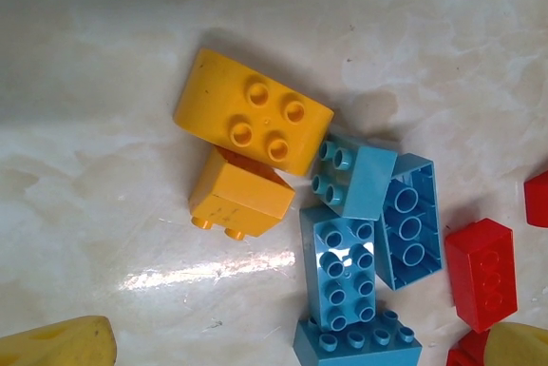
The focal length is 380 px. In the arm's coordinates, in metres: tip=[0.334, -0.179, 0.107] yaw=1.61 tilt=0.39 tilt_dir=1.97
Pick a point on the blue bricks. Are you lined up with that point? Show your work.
Blue bricks: pixel (356, 283)
Going straight down, the gripper lands at: (238, 231)
Gap right in the picture ≈ 0.059 m
Gap up in the picture ≈ -0.035 m
Picture right, in the arm's axes = (cos(yaw), sin(yaw)) = (cos(1.61), sin(1.61)) = (-0.039, 0.999)
Picture up, in the arm's axes = (-sin(yaw), cos(yaw)) = (-0.999, -0.039)
Move = gap right × picture right + gap up × picture up = 0.059 × (-0.039, 0.999) + (-0.035) × (-0.999, -0.039) = (0.033, 0.060) m
Goal = tip + move = (0.334, -0.179) + (0.033, 0.060) = (0.367, -0.119) m
Length of the move = √(0.033² + 0.060²) = 0.068 m
Lined up (within 0.02 m)? 0.068 ≥ 0.02, so no
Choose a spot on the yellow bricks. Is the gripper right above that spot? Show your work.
Yellow bricks: pixel (255, 113)
Going straight down, the gripper lands at: (238, 231)
Gap right in the picture ≈ 0.009 m
Gap up in the picture ≈ 0.049 m
Picture right, in the arm's axes = (cos(yaw), sin(yaw)) = (cos(1.61), sin(1.61)) = (-0.039, 0.999)
Picture up, in the arm's axes = (-sin(yaw), cos(yaw)) = (-0.999, -0.039)
Move = gap right × picture right + gap up × picture up = 0.009 × (-0.039, 0.999) + 0.049 × (-0.999, -0.039) = (-0.049, 0.007) m
Goal = tip + move = (0.334, -0.179) + (-0.049, 0.007) = (0.285, -0.172) m
Length of the move = √((-0.049)² + 0.007²) = 0.049 m
Lined up (within 0.02 m)? 0.049 ≥ 0.02, so no
